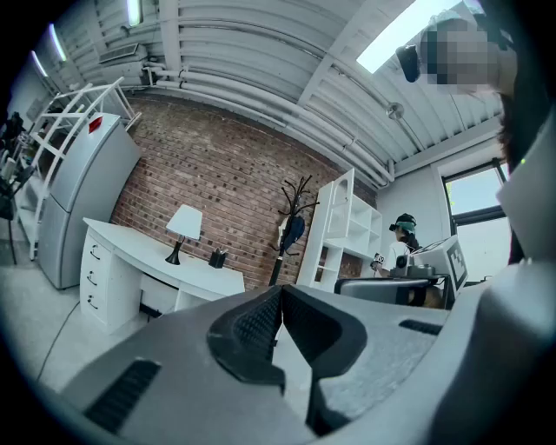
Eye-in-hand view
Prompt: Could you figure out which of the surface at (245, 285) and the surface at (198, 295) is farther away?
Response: the surface at (245, 285)

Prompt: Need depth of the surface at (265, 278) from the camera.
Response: about 1.27m

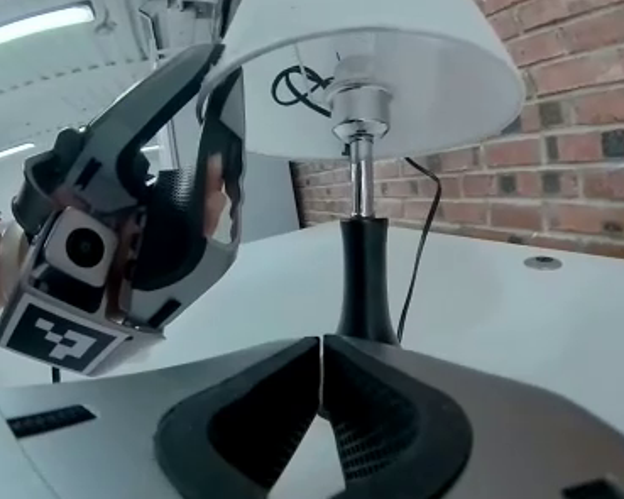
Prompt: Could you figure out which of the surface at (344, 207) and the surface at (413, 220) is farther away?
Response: the surface at (344, 207)

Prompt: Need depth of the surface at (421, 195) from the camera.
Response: about 0.61m

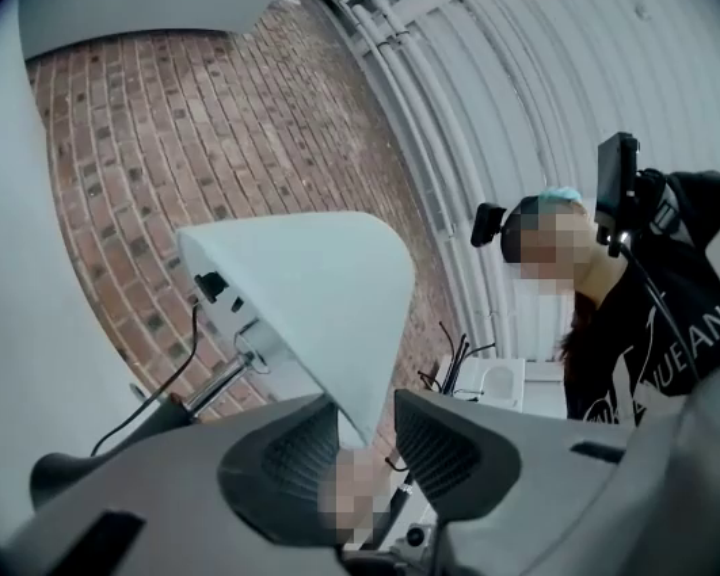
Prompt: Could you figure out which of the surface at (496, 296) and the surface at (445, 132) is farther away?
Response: the surface at (496, 296)

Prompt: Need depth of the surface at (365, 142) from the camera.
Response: about 1.05m

